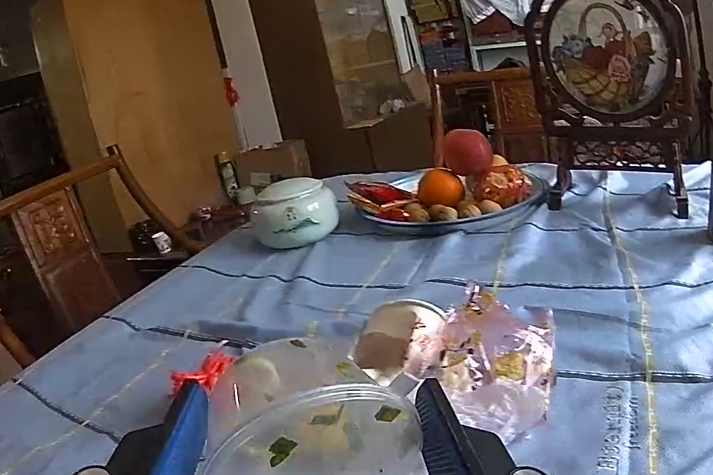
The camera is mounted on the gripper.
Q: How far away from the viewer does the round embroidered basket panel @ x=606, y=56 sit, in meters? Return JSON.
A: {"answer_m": 0.538}
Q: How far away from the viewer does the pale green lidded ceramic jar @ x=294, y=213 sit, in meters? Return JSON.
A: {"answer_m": 0.688}
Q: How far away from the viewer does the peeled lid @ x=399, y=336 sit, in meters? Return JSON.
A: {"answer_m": 0.348}
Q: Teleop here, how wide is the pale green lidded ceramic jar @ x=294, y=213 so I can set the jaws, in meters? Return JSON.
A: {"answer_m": 0.137}
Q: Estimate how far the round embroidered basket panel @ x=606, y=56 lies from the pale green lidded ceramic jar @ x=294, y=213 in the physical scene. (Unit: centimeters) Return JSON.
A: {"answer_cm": 52.9}
